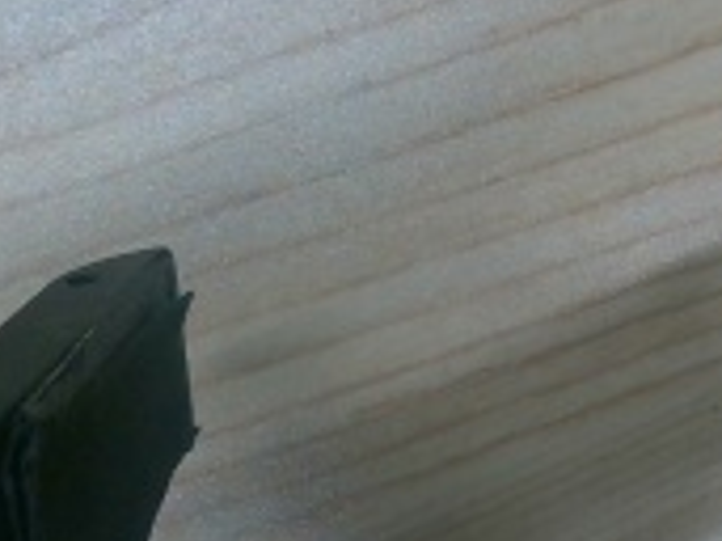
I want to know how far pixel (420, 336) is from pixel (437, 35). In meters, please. A straight line from pixel (420, 336) to pixel (437, 35) would be 0.037 m long.
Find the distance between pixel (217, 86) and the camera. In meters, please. The z-distance from the camera to pixel (217, 86) is 0.119 m.
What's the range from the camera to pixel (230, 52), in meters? The photo places pixel (230, 52) at a depth of 0.119 m.
